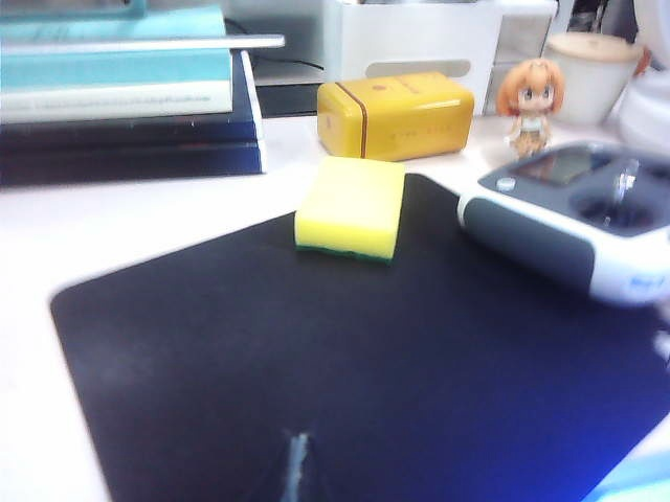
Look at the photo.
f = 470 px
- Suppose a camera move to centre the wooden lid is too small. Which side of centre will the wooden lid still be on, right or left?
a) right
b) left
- a) right
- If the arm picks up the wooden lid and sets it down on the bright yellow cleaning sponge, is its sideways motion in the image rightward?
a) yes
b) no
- b) no
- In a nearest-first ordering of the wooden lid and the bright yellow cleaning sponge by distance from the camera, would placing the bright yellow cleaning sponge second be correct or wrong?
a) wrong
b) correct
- a) wrong
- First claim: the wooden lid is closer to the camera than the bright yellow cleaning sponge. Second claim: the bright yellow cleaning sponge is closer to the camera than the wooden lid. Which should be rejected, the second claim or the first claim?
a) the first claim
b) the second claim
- a) the first claim
